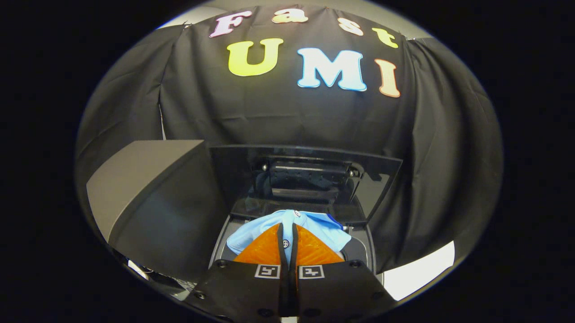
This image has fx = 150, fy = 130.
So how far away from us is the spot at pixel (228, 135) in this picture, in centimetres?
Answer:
80.2 cm
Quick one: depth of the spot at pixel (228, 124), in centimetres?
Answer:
76.9 cm
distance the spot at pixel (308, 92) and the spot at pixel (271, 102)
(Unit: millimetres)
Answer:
196 mm
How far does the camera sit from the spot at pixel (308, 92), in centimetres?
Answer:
64.6 cm
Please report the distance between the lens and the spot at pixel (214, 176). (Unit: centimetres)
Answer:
29.0 cm
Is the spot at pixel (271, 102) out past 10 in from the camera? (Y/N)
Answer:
Y
